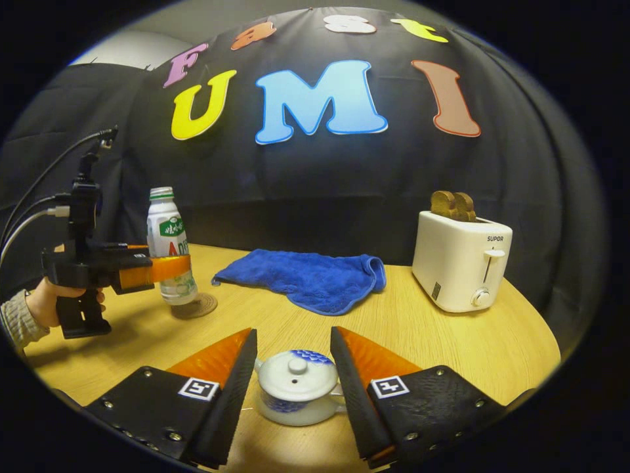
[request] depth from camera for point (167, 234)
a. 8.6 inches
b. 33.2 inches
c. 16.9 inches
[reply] a.
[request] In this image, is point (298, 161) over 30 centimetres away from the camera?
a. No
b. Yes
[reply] b.
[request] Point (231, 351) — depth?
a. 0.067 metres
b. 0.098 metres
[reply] b.
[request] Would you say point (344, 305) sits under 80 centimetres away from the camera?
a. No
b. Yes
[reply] b.
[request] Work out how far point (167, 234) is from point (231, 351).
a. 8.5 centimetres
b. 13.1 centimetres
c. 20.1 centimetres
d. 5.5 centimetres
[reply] c.
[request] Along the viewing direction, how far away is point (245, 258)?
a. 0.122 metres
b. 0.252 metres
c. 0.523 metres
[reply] c.
